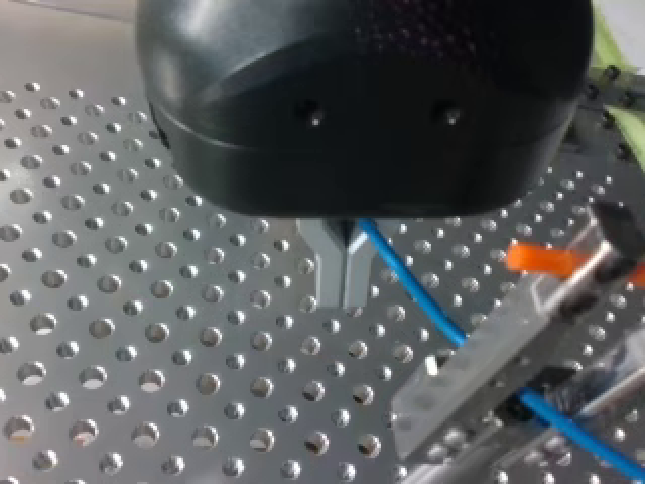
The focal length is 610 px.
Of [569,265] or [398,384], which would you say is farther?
[398,384]

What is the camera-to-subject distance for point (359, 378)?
0.24m

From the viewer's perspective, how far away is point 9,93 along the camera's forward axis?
28.7 cm

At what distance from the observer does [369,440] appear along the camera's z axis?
0.744 ft

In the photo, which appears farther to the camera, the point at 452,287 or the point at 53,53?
the point at 53,53

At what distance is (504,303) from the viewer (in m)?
0.09

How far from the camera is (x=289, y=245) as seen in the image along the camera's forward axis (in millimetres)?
275

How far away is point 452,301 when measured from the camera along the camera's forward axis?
28.2 centimetres

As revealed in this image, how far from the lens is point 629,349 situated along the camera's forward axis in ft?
0.32

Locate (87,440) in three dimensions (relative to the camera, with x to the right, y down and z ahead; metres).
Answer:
(-0.079, 0.067, 0.201)

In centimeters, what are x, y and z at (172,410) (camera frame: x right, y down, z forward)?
(-5.3, 6.0, 21.5)

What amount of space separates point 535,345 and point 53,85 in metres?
0.28

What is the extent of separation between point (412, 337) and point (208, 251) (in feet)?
0.31

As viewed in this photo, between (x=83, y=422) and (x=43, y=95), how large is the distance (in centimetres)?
16.7

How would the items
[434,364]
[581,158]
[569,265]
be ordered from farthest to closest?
[581,158] → [434,364] → [569,265]

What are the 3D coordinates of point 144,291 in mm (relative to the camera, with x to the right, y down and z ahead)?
(-70, 20, 239)

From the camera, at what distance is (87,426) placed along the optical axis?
7.97 inches

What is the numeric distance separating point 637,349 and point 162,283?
18.7 centimetres

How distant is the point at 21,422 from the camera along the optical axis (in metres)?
0.20

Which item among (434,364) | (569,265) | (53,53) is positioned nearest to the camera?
(569,265)

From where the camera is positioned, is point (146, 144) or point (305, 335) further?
point (146, 144)

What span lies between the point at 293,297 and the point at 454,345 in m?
0.07

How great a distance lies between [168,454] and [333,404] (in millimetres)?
63
